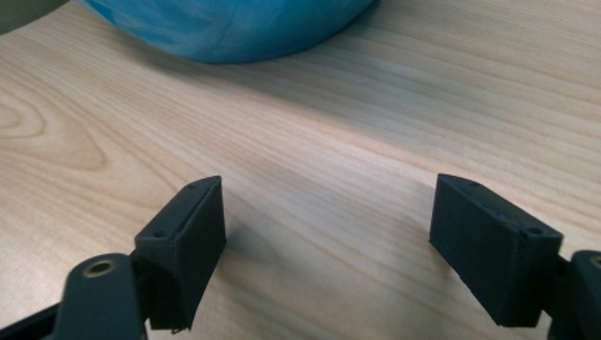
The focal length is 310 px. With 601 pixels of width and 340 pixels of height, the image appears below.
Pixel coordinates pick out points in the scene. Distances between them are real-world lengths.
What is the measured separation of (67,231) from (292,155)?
84mm

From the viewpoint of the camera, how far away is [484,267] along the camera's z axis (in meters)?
0.07

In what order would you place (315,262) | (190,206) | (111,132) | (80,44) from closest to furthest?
1. (190,206)
2. (315,262)
3. (111,132)
4. (80,44)

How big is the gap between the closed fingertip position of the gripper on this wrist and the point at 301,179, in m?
0.009

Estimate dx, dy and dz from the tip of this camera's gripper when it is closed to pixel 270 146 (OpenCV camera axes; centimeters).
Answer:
(-2.1, -1.6, 1.0)

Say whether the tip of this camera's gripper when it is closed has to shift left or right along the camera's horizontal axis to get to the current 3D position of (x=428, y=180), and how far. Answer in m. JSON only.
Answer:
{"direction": "right", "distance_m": 0.038}

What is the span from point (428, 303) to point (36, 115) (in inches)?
6.75

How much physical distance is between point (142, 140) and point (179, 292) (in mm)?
84

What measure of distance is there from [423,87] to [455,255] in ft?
0.28

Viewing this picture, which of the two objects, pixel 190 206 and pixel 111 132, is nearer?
pixel 190 206

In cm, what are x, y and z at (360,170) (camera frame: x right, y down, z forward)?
(2.3, 0.0, 11.6)

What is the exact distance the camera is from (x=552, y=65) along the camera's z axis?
0.14 metres

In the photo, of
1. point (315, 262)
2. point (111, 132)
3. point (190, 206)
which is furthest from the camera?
point (111, 132)

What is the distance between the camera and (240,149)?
12.2cm

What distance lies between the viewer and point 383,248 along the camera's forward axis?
10.0 centimetres

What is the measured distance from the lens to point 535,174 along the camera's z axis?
11.3cm

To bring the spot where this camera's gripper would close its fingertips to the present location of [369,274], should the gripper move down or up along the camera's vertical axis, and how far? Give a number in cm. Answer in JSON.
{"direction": "down", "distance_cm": 2.6}

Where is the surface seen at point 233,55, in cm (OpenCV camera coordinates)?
(-3.0, -5.1, 13.8)

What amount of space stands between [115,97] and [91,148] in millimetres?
28

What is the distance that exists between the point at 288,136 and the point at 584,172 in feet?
0.36

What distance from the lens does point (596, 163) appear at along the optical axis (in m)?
0.12

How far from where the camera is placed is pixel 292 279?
9.6 centimetres

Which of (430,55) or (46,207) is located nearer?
(46,207)

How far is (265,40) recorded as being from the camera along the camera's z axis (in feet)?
0.42

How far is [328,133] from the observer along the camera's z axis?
0.12 meters

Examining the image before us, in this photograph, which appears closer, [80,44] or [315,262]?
[315,262]

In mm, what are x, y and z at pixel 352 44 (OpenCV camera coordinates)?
(26, -62, 152)
